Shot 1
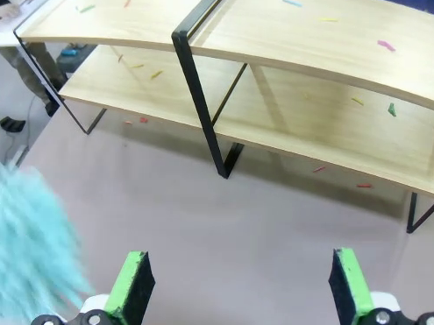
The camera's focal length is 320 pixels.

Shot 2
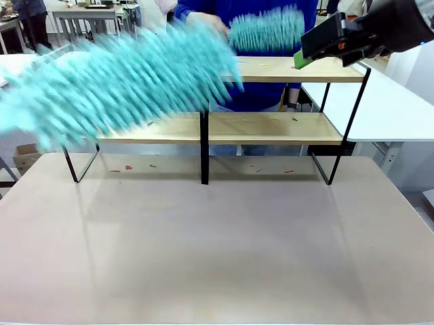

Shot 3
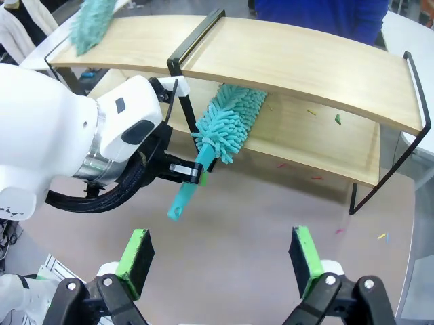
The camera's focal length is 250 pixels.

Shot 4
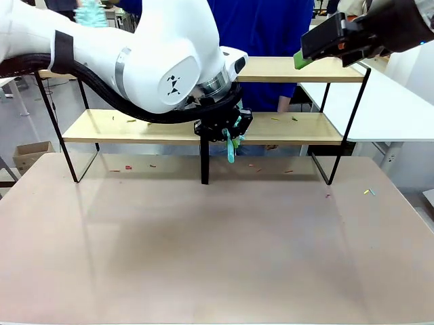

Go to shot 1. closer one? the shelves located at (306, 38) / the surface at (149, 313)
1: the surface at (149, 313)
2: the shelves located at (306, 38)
2

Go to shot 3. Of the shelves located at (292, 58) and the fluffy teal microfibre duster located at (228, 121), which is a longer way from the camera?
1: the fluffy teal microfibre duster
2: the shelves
1

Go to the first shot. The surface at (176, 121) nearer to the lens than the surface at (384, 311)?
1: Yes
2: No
2

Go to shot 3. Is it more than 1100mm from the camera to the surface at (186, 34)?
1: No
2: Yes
1

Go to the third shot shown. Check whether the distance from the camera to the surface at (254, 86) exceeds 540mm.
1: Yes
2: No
2

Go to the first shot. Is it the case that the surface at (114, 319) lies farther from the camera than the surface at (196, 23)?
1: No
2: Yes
1

